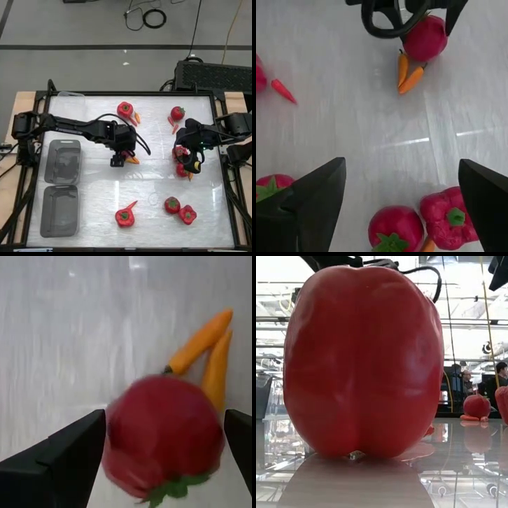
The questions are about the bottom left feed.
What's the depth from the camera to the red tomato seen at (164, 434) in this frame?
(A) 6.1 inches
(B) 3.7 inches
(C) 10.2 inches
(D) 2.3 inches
(B) 3.7 inches
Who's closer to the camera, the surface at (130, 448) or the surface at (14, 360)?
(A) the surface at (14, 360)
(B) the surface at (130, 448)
(B) the surface at (130, 448)
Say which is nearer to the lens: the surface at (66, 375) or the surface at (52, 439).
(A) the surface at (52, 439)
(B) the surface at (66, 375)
(A) the surface at (52, 439)
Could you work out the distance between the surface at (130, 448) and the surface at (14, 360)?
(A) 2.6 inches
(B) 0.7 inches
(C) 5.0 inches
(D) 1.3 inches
(C) 5.0 inches
